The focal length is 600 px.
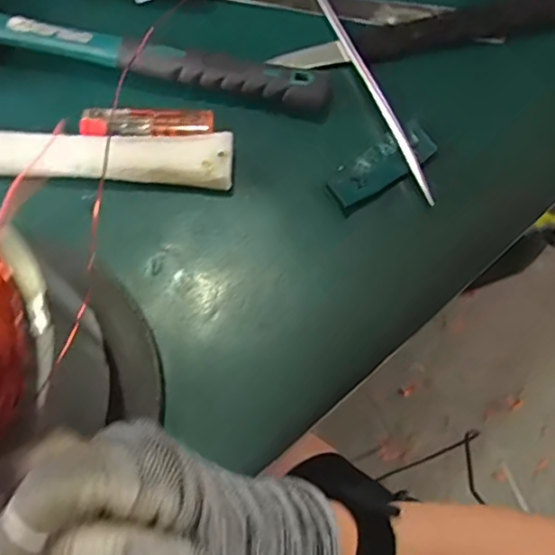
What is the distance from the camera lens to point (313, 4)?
0.428 m

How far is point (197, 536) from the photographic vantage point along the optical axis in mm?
203

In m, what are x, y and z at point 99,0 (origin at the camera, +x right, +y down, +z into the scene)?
(-0.132, -0.204, 0.435)

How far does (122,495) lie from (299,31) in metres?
0.352

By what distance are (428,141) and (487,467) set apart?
0.780m

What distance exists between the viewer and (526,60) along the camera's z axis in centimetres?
44.1

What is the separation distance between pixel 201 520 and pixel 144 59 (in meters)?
0.304

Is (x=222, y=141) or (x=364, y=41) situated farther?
(x=364, y=41)

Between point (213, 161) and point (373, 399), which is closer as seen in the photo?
point (213, 161)

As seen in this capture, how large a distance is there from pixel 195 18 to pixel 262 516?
35.1 cm

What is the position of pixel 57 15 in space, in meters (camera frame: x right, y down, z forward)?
(-0.166, -0.197, 0.441)

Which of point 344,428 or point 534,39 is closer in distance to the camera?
point 534,39

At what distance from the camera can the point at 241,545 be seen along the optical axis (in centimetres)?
21.8

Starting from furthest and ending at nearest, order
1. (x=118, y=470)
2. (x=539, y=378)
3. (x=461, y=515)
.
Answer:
1. (x=539, y=378)
2. (x=461, y=515)
3. (x=118, y=470)

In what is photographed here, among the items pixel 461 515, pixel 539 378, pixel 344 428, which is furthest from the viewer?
pixel 539 378

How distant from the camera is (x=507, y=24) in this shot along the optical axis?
0.444 meters

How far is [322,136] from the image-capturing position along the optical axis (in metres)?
0.412

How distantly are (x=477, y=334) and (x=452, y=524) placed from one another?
929 mm

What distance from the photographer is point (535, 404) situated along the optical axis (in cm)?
121.7

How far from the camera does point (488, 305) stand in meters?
1.181

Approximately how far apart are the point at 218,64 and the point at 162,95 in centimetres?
5.2

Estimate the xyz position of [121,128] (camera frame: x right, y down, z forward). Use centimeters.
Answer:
(-10.3, -9.8, 38.5)

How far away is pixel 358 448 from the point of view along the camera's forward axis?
42.59 inches
